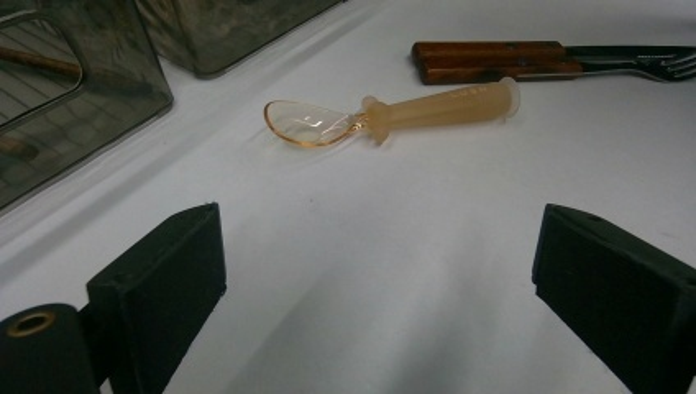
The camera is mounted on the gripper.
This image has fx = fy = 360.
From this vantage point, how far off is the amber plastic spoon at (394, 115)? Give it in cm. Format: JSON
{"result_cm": 17.8}
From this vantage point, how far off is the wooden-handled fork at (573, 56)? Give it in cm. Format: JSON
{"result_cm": 22.0}
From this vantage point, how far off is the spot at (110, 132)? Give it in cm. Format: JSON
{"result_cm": 16.6}
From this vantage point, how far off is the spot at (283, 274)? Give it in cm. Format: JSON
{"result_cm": 13.4}
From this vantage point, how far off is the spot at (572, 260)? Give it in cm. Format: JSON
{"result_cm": 7.8}
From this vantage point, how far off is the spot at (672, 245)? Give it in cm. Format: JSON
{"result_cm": 14.8}
